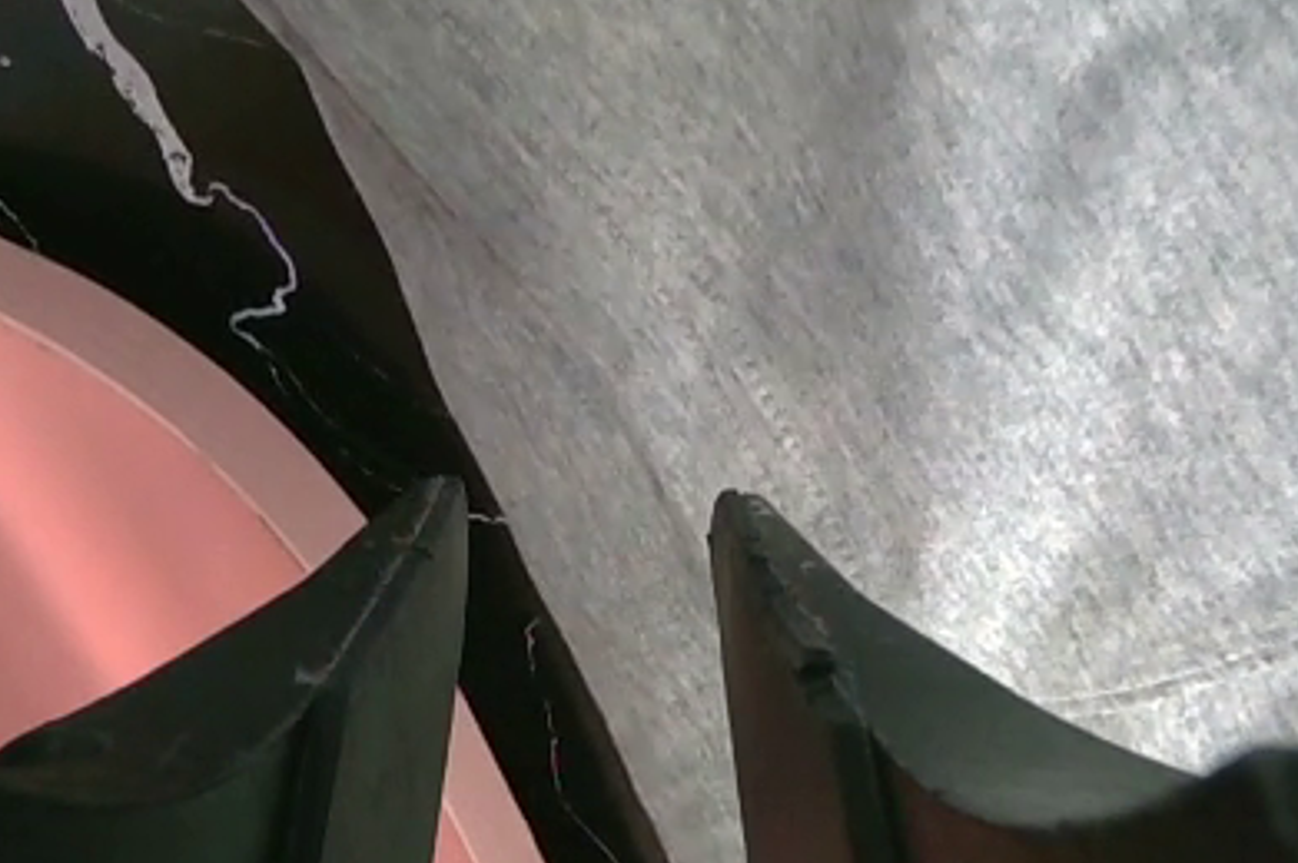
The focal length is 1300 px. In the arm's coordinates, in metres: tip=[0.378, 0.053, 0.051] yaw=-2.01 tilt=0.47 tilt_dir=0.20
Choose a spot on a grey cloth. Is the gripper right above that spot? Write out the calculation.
Grey cloth: pixel (980, 51)
Going straight down, the gripper lands at: (676, 362)
Error right in the picture ≈ 0.036 m
Error up in the picture ≈ 0.049 m
Picture right, in the arm's axes = (cos(yaw), sin(yaw)) = (cos(-2.01), sin(-2.01)) = (-0.425, -0.905)
Picture up, in the arm's axes = (-sin(yaw), cos(yaw)) = (0.905, -0.425)
Move = error right · picture right + error up · picture up = 0.036 · (-0.425, -0.905) + 0.049 · (0.905, -0.425) = (0.029, -0.053) m
Goal = tip + move = (0.378, 0.053) + (0.029, -0.053) = (0.407, 0.000) m
Distance to move = √(0.029² + (-0.053)²) = 0.060 m
Lined up (within 0.02 m)? 0.060 ≥ 0.02, so no
